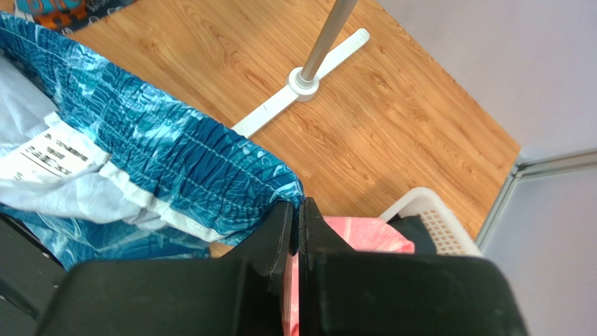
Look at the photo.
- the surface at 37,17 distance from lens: 16.7 in.
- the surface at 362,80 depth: 23.7 in.
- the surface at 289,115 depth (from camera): 21.3 in.
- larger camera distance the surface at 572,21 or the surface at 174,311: The surface at 572,21.
